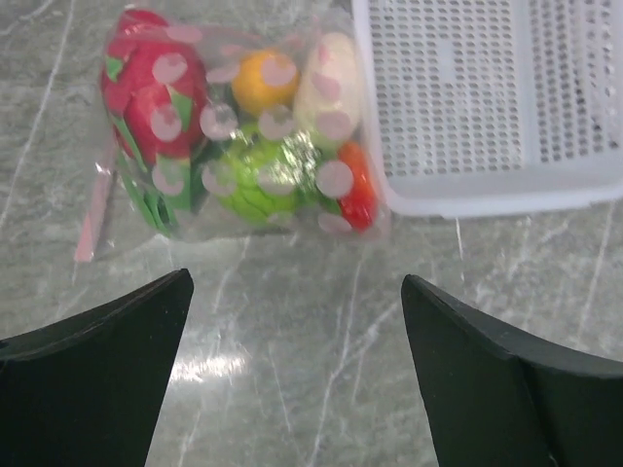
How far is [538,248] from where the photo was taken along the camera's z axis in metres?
0.448

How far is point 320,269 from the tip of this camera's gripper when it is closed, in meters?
0.261

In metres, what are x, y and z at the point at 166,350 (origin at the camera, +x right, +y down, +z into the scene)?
(-0.048, 0.039, 0.127)

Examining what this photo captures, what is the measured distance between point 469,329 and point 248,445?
14.85 inches

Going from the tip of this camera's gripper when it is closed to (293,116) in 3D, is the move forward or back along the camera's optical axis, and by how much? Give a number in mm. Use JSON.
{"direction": "forward", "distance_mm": 129}

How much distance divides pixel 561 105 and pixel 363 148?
0.266m

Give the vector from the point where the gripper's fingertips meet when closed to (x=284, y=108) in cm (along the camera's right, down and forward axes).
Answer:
(-1.3, -11.1, 13.0)

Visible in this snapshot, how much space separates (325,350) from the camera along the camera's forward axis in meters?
0.409

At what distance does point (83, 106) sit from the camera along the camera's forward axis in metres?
0.373

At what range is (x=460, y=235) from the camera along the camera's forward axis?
0.433 m

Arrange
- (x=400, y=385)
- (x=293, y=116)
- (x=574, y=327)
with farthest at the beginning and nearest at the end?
(x=574, y=327) > (x=400, y=385) > (x=293, y=116)

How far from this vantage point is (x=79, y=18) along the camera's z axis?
373mm

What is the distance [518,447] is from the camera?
6.7cm

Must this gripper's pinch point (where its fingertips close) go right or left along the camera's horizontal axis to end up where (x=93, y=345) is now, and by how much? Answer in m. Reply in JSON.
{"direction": "left", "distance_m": 0.043}

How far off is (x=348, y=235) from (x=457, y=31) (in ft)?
0.984

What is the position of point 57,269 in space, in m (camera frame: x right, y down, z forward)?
(-0.247, 0.032, 0.369)

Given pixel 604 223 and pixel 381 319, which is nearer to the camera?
pixel 381 319

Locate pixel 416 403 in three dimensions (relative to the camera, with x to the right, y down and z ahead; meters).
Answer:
(0.119, 0.188, 0.425)

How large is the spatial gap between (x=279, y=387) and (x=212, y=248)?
163 mm

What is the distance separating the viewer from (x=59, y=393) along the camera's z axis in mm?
74

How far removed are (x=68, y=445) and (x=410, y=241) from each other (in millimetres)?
383

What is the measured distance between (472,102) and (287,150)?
0.912 ft

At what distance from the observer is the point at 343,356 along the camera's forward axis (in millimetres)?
412

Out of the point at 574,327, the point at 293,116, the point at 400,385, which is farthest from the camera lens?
the point at 574,327

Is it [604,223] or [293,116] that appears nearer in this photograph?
[293,116]

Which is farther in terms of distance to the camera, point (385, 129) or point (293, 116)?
point (385, 129)

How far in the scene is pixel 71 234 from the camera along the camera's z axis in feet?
1.217
